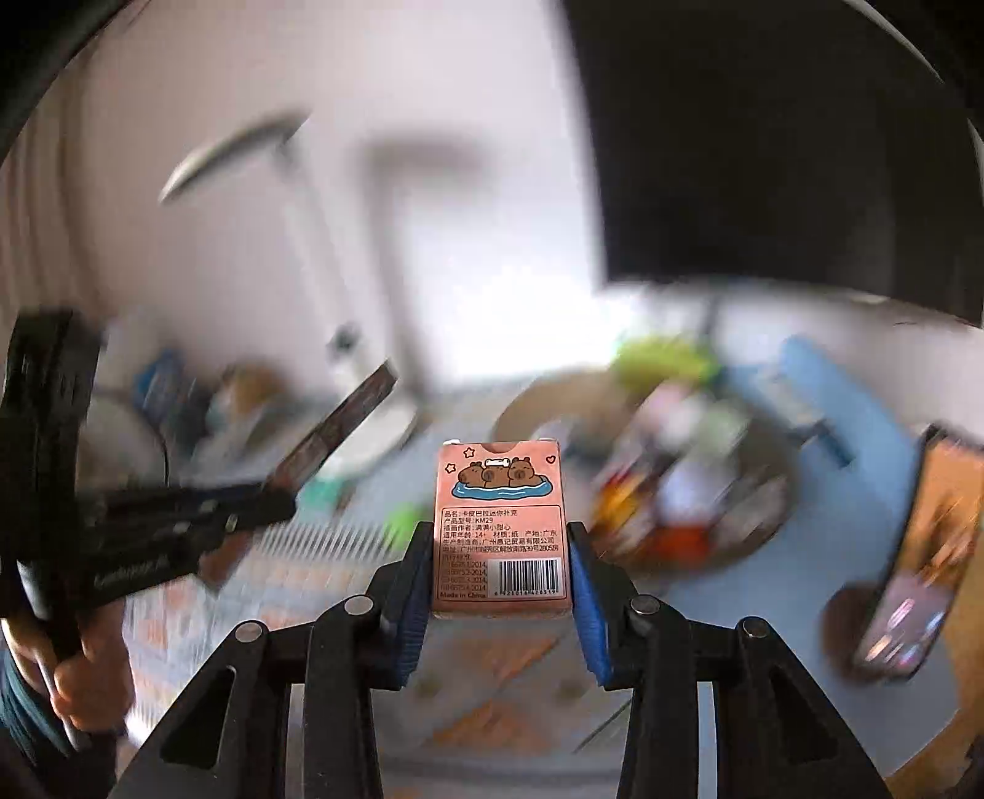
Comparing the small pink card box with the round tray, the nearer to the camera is the small pink card box.
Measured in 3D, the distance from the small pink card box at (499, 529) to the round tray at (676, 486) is 8.1 in.
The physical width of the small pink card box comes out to 1.5 in.
